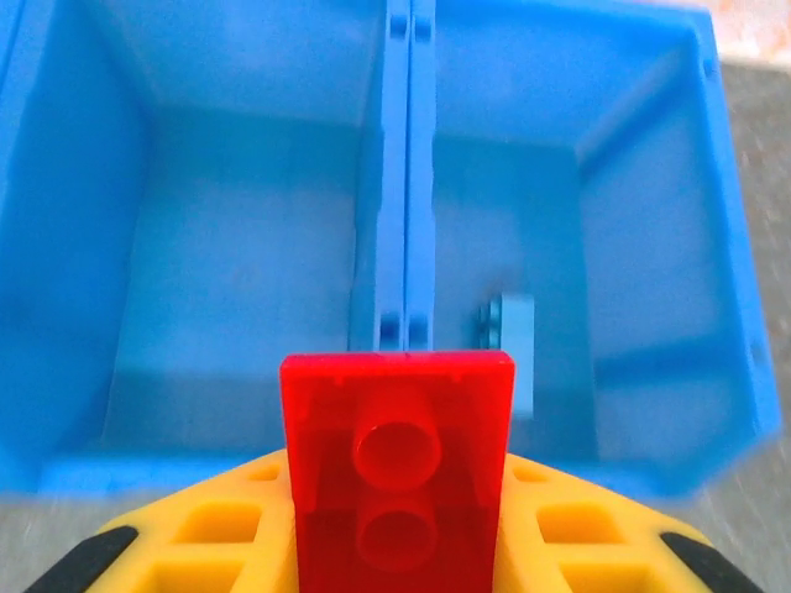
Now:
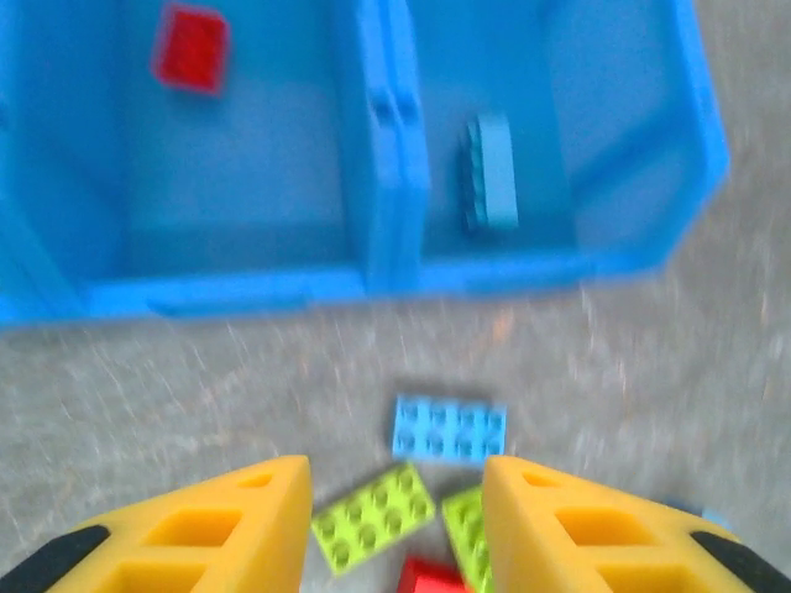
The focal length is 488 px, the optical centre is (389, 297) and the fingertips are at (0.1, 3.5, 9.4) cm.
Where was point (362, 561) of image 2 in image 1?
out of view
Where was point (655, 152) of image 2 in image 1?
[695, 377]
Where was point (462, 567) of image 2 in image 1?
out of view
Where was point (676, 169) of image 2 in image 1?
[718, 406]
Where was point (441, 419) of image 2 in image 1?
out of view
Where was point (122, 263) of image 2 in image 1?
[93, 428]
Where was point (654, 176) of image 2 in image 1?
[692, 401]
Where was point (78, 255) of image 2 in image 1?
[42, 429]
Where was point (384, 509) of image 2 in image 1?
out of view
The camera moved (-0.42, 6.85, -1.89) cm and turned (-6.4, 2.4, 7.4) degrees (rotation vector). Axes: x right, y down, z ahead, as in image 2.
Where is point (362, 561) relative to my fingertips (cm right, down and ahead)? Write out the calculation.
Match in image 1: out of view, so can't triangulate
Depth ~ 26.9 cm
Right of the camera = (x - centre x) * depth / focal length = (362 - 389) * 26.9 / 488 = -1.5 cm
Down from the camera = (y - centre y) * depth / focal length = (561 - 297) * 26.9 / 488 = 14.6 cm
From the fingertips = (right, down, depth) - fingertips = (-1.5, 14.6, 26.9) - (0.1, 3.5, 9.4) = (-1.6, 11.1, 17.5) cm
Would closing now pinch that exact spot? no
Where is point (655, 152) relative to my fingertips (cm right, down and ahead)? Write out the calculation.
Match in image 1: (695, 377)
Lens distortion: small
Corrected for the turn = (695, 377) rotated by (6.4, -2.4, -7.4) degrees = (669, 283)
Parallax in y = 283 - 152 = 131 px
Pixels from centre = 283 - 297 = -14 px
Depth = (focal length * move down - pixels from centre * move ahead) / parallax = (488 * 6.85 - (-14) * (-1.89)) / 131 = (3342.8 - 26.46) / 131 = 3316.34 / 131 = 25.3 cm
Right of the camera ~ 14.0 cm
Down from the camera ~ -7.6 cm
From the fingertips = (right, down, depth) - fingertips = (14.0, -7.6, 25.3) - (0.1, 3.5, 9.4) = (13.9, -11.1, 15.9) cm
Would closing now pinch that exact spot? no
